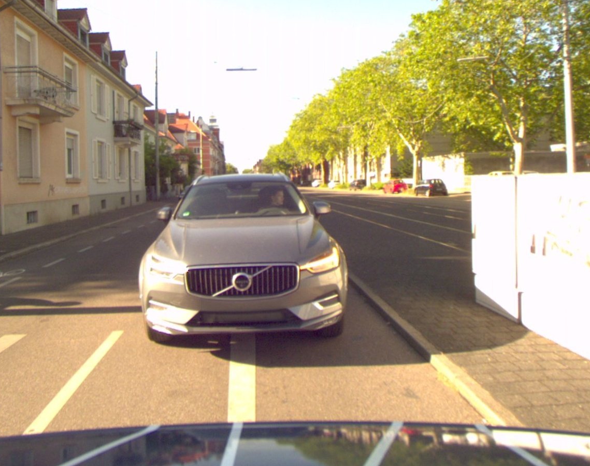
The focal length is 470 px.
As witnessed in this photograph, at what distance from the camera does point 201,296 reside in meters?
3.85

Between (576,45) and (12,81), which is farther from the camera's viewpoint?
(576,45)

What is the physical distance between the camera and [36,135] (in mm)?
15405

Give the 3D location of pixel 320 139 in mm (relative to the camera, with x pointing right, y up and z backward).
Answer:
(3151, 14057, -70123)

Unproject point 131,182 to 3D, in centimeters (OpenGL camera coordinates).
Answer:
(-1070, 324, -2907)

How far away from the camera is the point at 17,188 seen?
14.0 metres

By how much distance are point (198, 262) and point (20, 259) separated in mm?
8320

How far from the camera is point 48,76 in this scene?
1370 centimetres

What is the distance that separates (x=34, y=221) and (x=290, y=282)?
14.9m

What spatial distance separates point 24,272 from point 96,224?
9292mm

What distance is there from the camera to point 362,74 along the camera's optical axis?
47.1 metres

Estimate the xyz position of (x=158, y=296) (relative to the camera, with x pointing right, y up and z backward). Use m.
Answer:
(-1.22, -0.54, -4.03)

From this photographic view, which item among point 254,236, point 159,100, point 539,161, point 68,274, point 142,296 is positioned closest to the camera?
point 142,296

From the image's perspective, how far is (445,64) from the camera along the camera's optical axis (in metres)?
33.1

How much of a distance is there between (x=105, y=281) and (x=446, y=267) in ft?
19.4

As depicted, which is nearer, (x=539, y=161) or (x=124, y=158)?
(x=124, y=158)

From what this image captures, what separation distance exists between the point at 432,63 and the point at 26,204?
23713 mm

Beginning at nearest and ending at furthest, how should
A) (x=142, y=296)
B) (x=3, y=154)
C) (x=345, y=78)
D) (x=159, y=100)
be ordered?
1. (x=142, y=296)
2. (x=3, y=154)
3. (x=159, y=100)
4. (x=345, y=78)

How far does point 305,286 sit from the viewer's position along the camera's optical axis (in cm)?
396

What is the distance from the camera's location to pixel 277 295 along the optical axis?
4003 millimetres

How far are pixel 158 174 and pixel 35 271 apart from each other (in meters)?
29.1

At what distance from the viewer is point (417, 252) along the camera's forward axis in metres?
10.1
